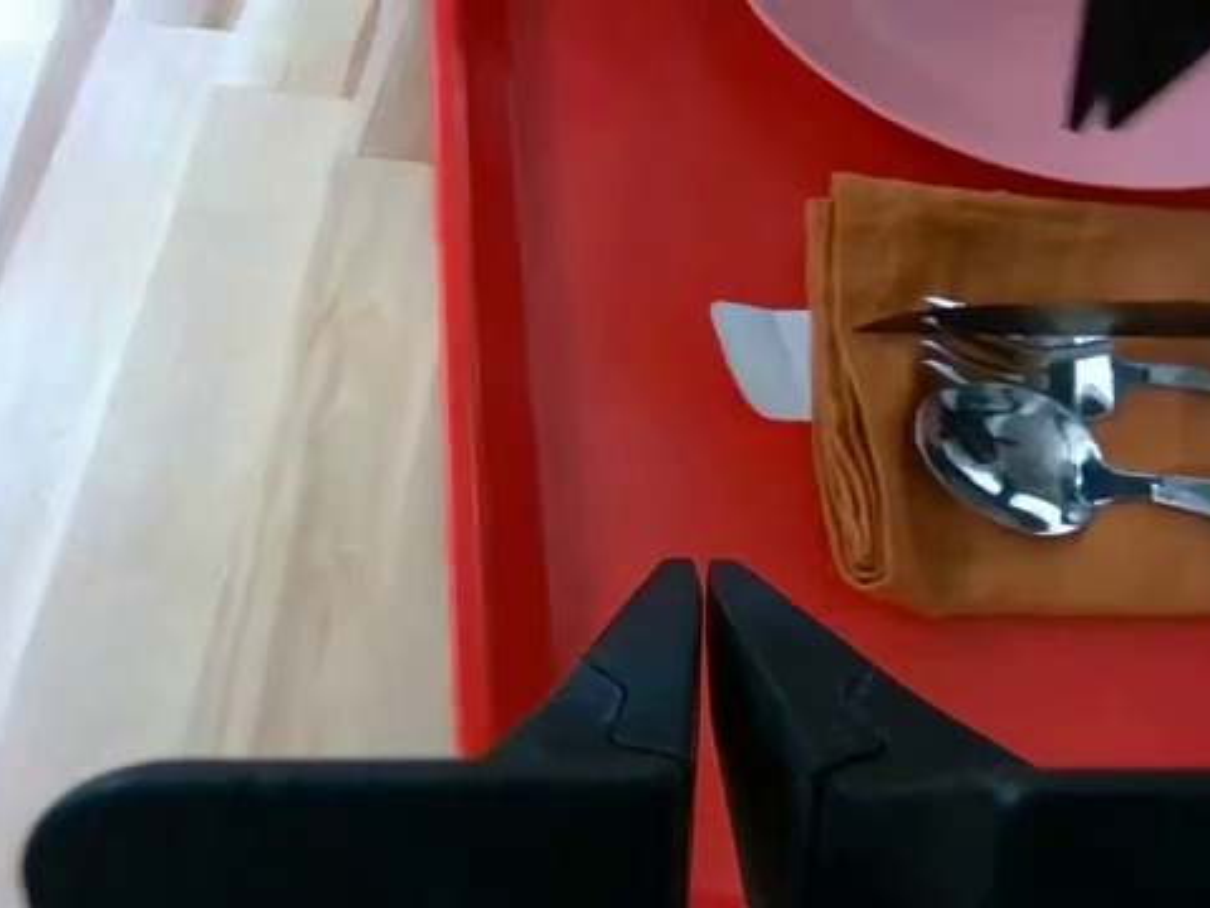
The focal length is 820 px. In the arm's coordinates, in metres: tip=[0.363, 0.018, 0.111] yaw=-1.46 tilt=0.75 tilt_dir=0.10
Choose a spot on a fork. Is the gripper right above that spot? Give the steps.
Fork: at (1070, 366)
Where the gripper would land: (674, 699)
Error right in the picture ≈ 0.111 m
Error up in the picture ≈ 0.087 m
Picture right, in the arm's axes = (cos(yaw), sin(yaw)) = (cos(-1.46), sin(-1.46)) = (0.111, -0.994)
Picture up, in the arm's axes = (-sin(yaw), cos(yaw)) = (0.994, 0.111)
Move = error right × picture right + error up × picture up = 0.111 × (0.111, -0.994) + 0.087 × (0.994, 0.111) = (0.099, -0.101) m
Goal = tip + move = (0.363, 0.018) + (0.099, -0.101) = (0.462, -0.083) m
Length of the move = √(0.099² + (-0.101)²) = 0.141 m
Lined up (within 0.02 m)? 0.141 ≥ 0.02, so no
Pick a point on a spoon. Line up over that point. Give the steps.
Spoon: at (1009, 445)
Where the gripper would land: (674, 699)
Error right in the picture ≈ 0.088 m
Error up in the picture ≈ 0.063 m
Picture right, in the arm's axes = (cos(yaw), sin(yaw)) = (cos(-1.46), sin(-1.46)) = (0.111, -0.994)
Picture up, in the arm's axes = (-sin(yaw), cos(yaw)) = (0.994, 0.111)
Move = error right × picture right + error up × picture up = 0.088 × (0.111, -0.994) + 0.063 × (0.994, 0.111) = (0.072, -0.080) m
Goal = tip + move = (0.363, 0.018) + (0.072, -0.080) = (0.435, -0.062) m
Length of the move = √(0.072² + (-0.080)²) = 0.108 m
Lined up before moving (within 0.02 m)? 0.108 ≥ 0.02, so no
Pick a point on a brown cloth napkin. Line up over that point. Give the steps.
Brown cloth napkin: at (908, 240)
Where the gripper would land: (674, 699)
Error right in the picture ≈ 0.067 m
Error up in the picture ≈ 0.121 m
Picture right, in the arm's axes = (cos(yaw), sin(yaw)) = (cos(-1.46), sin(-1.46)) = (0.111, -0.994)
Picture up, in the arm's axes = (-sin(yaw), cos(yaw)) = (0.994, 0.111)
Move = error right × picture right + error up × picture up = 0.067 × (0.111, -0.994) + 0.121 × (0.994, 0.111) = (0.128, -0.053) m
Goal = tip + move = (0.363, 0.018) + (0.128, -0.053) = (0.491, -0.035) m
Length of the move = √(0.128² + (-0.053)²) = 0.139 m
Lined up before moving (within 0.02 m)? 0.139 ≥ 0.02, so no
